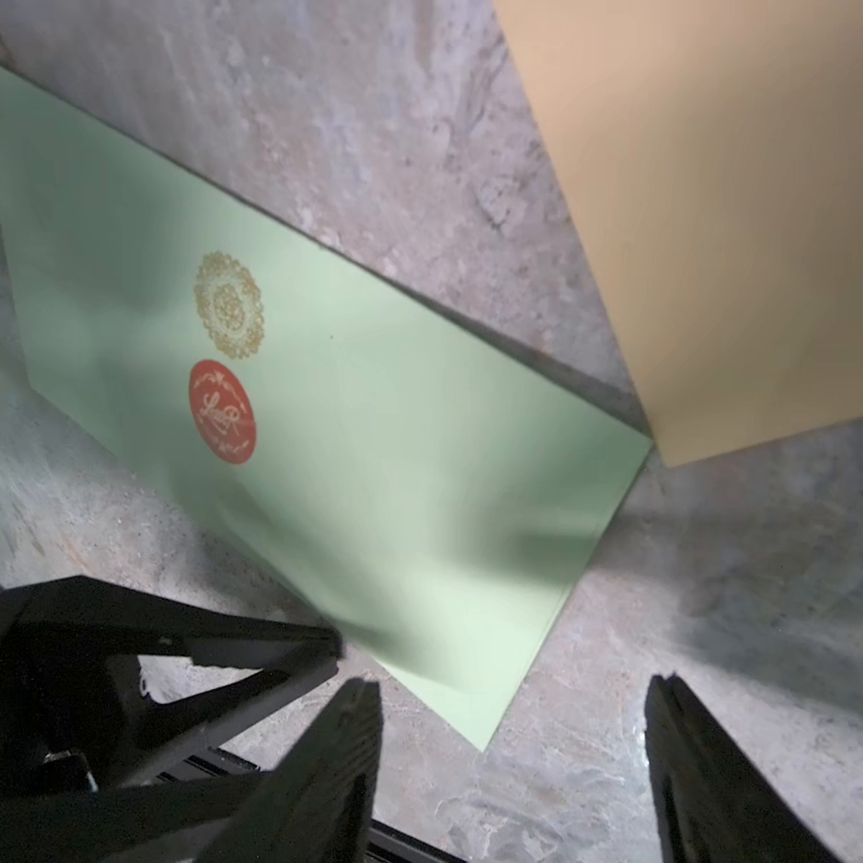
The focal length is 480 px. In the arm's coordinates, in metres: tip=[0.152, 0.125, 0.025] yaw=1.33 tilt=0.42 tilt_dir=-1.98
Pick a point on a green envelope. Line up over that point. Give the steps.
Green envelope: pixel (402, 472)
Going straight down, the gripper lands at: (552, 607)
Error right in the picture ≈ -0.041 m
Error up in the picture ≈ 0.026 m
Picture right, in the arm's axes = (cos(yaw), sin(yaw)) = (cos(1.33), sin(1.33)) = (0.238, 0.971)
Picture up, in the arm's axes = (-sin(yaw), cos(yaw)) = (-0.971, 0.238)
Move = error right * picture right + error up * picture up = -0.041 * (0.238, 0.971) + 0.026 * (-0.971, 0.238) = (-0.035, -0.034) m
New position = tip + move = (0.152, 0.125) + (-0.035, -0.034) = (0.117, 0.091) m
Length of the move = sqrt((-0.035)^2 + (-0.034)^2) = 0.049 m
Lined up already (within 0.02 m)? 0.049 >= 0.02, so no
